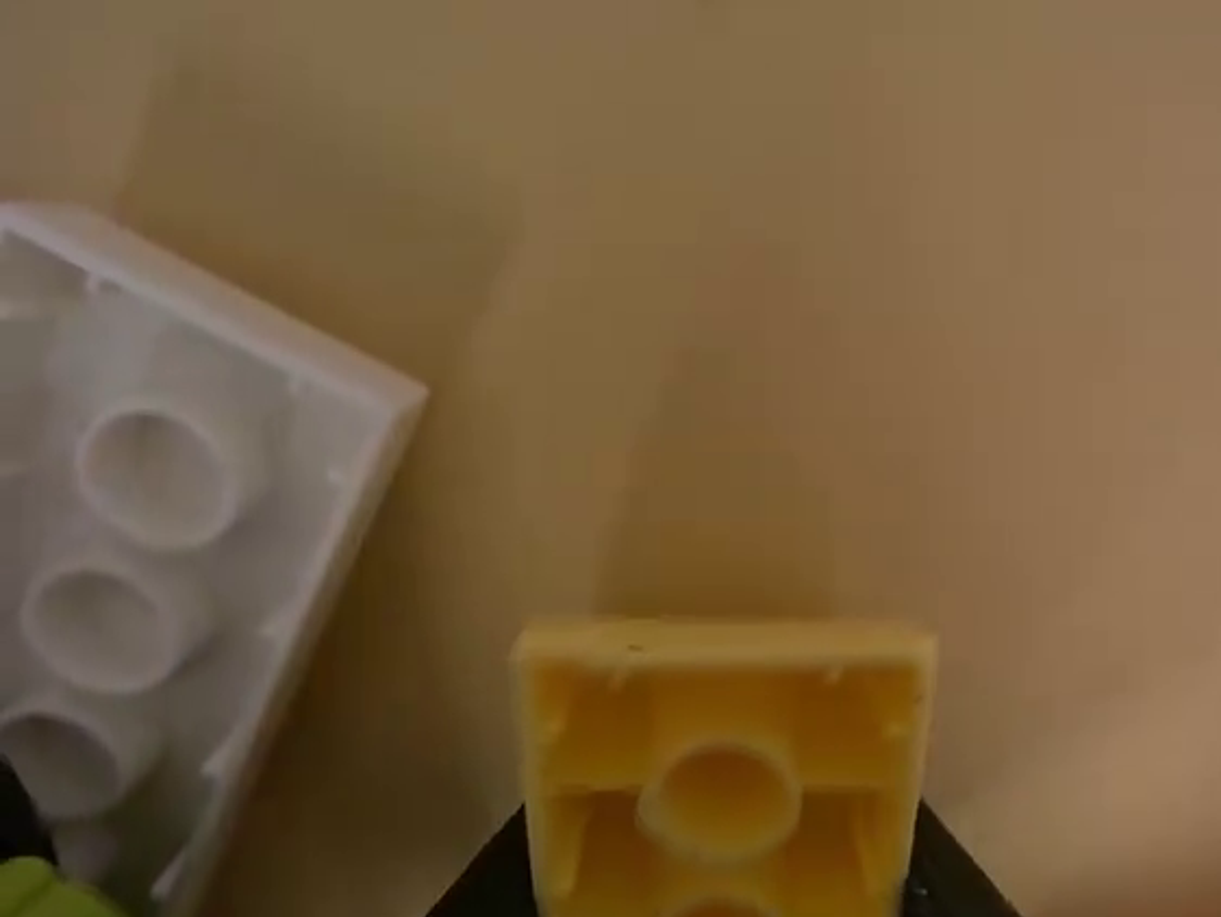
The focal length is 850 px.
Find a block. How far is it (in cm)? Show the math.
Location: (722, 772)
Endpoints: (529, 832), (911, 832)
Apparent size = 911 - 529 = 382 px
Actual size ≈ 3.2 cm
Distance = focal length × actual size / apparent size = 850 × 3.2 / 382 = 7.1 cm
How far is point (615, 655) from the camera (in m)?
0.066
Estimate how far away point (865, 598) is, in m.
0.087
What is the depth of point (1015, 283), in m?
0.076
